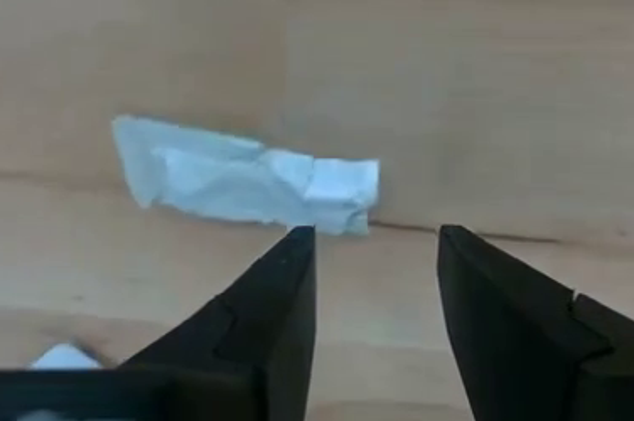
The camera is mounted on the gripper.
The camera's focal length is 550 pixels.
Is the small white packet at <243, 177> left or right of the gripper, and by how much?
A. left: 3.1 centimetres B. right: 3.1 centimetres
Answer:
A
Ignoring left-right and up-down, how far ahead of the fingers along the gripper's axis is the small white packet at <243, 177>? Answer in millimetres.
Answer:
15 millimetres
